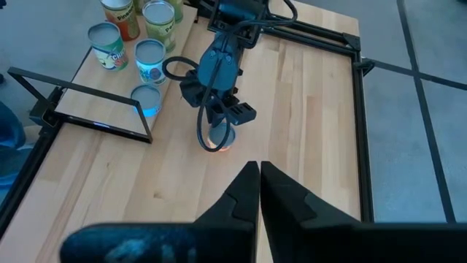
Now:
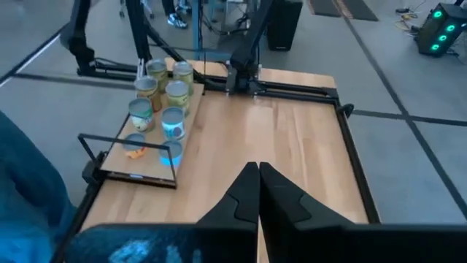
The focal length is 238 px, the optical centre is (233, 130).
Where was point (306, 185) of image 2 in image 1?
[302, 154]
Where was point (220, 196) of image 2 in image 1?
[202, 156]
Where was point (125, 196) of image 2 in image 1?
[88, 144]
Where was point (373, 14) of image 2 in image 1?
out of view
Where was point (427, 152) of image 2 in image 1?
[424, 113]
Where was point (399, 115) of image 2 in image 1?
[409, 70]
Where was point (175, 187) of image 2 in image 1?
[149, 141]
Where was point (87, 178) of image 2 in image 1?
[37, 120]
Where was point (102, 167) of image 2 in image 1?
[57, 110]
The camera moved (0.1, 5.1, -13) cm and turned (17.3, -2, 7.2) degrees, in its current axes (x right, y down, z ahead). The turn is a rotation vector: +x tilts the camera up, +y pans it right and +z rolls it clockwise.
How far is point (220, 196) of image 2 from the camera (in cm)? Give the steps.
Same point in image 1: (202, 156)
Lens distortion: small
Corrected for the turn = (202, 156) rotated by (-17.3, 2, -7.2) degrees = (217, 237)
Disparity in y = 237 - 196 = 41 px
Pixels from centre = 237 - 130 = 107 px
Depth = (focal length · move down - pixels from centre · move ahead) / disparity = (238 · 5.1 - 107 · (-13)) / 41 = (1213.8 - (-1391)) / 41 = 2604.8 / 41 = 63.5 cm
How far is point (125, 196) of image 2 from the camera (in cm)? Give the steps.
Same point in image 1: (88, 144)
Lens distortion: small
Corrected for the turn = (88, 144) rotated by (-17.3, 2, -7.2) degrees = (96, 238)
Disparity in y = 238 - 196 = 42 px
Pixels from centre = 238 - 130 = 108 px
Depth = (focal length · move down - pixels from centre · move ahead) / disparity = (238 · 5.1 - 108 · (-13)) / 42 = (1213.8 - (-1404)) / 42 = 2617.8 / 42 = 62.3 cm
